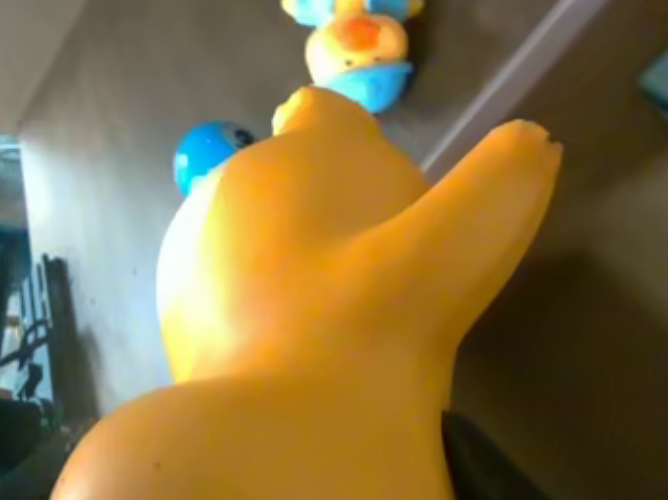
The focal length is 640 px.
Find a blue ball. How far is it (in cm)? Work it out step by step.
Pixel: (217, 139)
Opposite edges: (175, 172), (236, 125)
Size in the image = sqrt((236 - 175)**2 + (172 - 125)**2) = 77 px
True size ~ 4.9 cm
Depth = focal length * true size / size in the image = 640 * 4.9 / 77 = 40.7 cm
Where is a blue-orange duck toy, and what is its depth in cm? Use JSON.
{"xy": [352, 4], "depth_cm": 34.3}
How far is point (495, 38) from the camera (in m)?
0.315
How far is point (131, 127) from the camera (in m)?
0.618
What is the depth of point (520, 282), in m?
0.260
